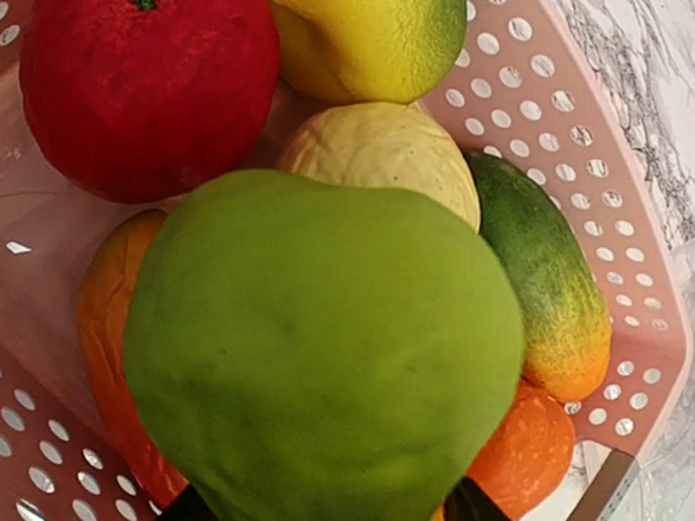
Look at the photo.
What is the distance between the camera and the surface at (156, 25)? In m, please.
0.089 m
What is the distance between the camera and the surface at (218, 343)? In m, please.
0.069 m
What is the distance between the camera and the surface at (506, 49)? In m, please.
0.148 m
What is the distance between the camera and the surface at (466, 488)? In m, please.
0.085 m
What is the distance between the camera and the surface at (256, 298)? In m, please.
0.069 m
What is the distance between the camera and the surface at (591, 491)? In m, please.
0.164 m
